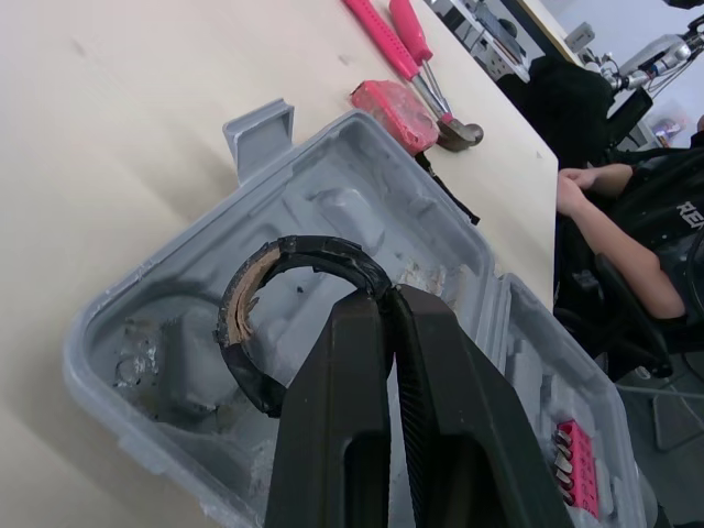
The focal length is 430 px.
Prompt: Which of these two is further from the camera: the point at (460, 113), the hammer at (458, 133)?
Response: point at (460, 113)

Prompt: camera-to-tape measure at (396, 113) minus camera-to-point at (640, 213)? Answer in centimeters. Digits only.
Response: -66.1

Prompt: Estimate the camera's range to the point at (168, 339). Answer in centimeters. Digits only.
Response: 11.0

